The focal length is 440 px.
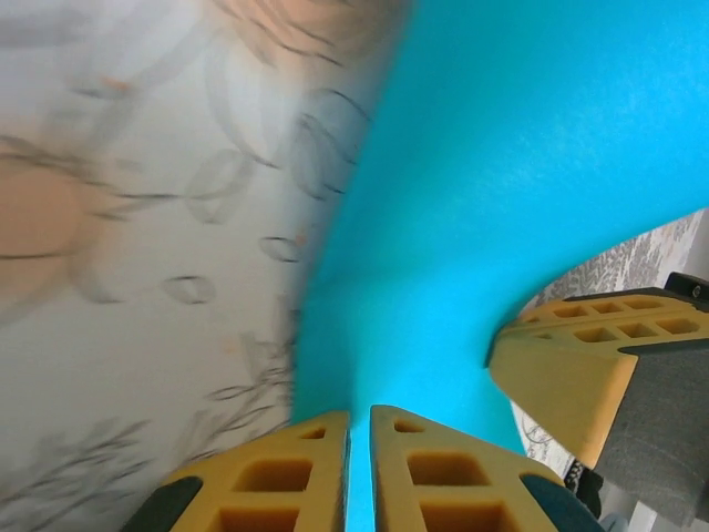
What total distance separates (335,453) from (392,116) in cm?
5.7

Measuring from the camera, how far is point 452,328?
0.384 ft

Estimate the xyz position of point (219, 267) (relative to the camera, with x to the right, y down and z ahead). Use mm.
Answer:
(-18, 0, 62)

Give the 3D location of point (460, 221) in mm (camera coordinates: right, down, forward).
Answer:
(23, -9, 91)

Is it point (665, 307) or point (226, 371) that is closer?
point (226, 371)

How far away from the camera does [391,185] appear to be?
3.14 inches

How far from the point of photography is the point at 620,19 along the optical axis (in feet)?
0.223

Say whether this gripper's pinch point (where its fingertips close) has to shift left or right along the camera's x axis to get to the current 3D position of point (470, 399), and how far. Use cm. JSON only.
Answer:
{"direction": "right", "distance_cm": 3.7}

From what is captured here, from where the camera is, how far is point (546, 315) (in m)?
0.148

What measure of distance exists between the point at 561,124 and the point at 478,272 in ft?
0.137

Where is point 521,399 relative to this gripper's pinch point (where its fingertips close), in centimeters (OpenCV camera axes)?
(5.1, 0.7, 4.1)

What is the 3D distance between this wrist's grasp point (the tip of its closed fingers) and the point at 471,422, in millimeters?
64

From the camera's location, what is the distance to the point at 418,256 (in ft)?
0.302

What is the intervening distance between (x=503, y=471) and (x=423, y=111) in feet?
0.194

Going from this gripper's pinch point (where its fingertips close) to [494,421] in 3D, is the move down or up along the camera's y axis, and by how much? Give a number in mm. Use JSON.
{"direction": "down", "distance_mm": 20}

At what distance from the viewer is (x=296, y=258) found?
7.2cm

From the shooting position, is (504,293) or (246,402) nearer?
(246,402)

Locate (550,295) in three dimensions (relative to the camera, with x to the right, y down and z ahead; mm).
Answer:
(80, 12, 174)

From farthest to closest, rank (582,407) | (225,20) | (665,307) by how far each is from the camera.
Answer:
(665,307) > (582,407) > (225,20)

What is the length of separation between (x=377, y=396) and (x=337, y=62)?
0.071m

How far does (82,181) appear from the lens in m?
0.047

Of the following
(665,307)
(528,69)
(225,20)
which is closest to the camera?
(225,20)

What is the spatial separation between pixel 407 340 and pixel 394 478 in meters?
0.043

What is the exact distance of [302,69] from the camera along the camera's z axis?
6.2cm

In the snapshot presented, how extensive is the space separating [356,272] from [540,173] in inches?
1.62

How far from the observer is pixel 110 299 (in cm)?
5.2

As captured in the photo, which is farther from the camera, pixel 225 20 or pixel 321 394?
pixel 321 394
